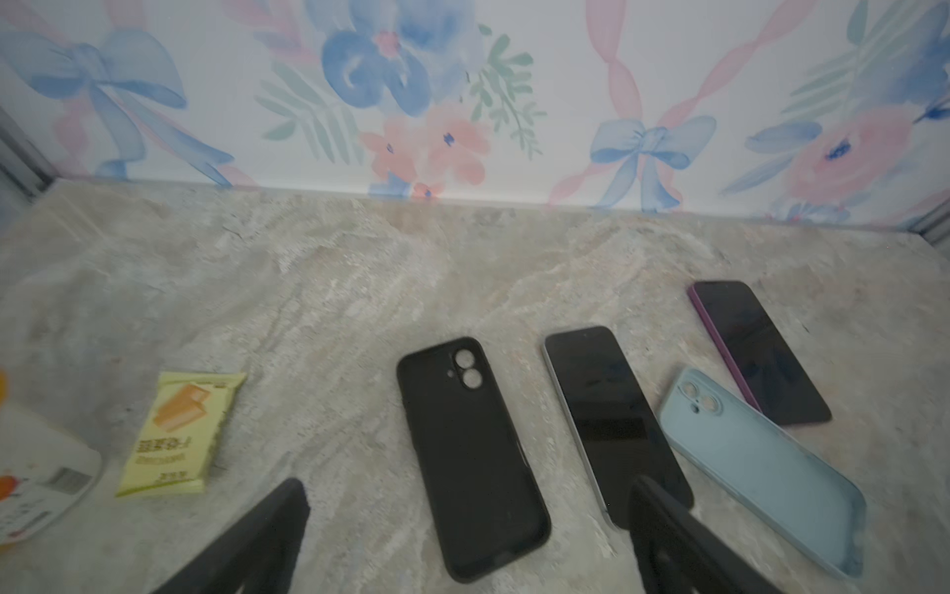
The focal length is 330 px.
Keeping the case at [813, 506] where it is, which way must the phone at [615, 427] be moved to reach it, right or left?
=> right
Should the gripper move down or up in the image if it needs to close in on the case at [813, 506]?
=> down
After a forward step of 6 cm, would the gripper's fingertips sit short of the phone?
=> yep
